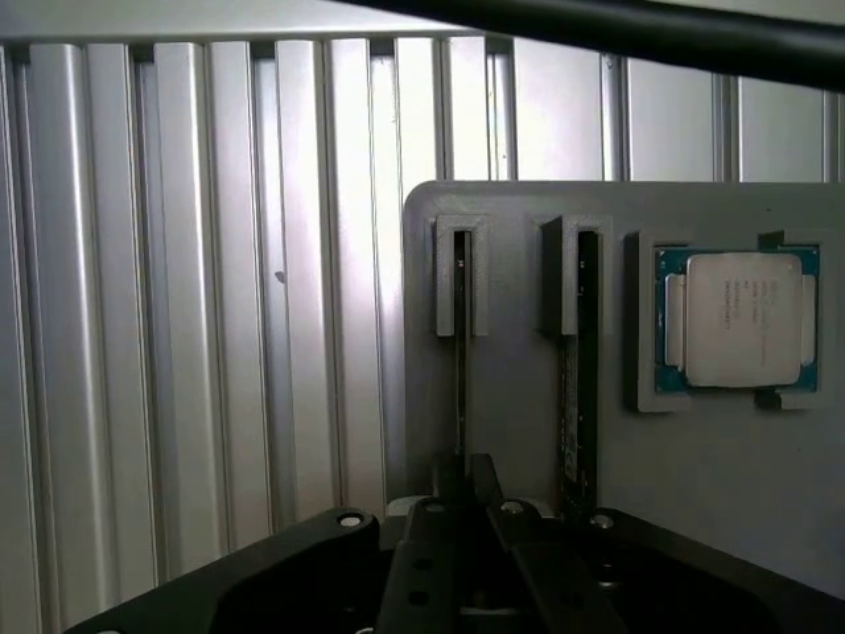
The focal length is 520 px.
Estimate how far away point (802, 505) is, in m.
0.18
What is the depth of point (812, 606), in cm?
7.5
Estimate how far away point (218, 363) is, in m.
0.18
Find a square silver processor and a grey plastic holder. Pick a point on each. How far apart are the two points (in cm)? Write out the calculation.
Square silver processor: pixel (743, 311), depth ≈ 16.1 cm
Grey plastic holder: pixel (450, 225), depth ≈ 14.8 cm
Gap across the image ≈ 9.5 cm
Depth gap = 16.1 − 14.8 = 1.3 cm
Total distance = √(gap across the image² + depth gap²) = √(9.5² + 1.3²) = 9.6 cm
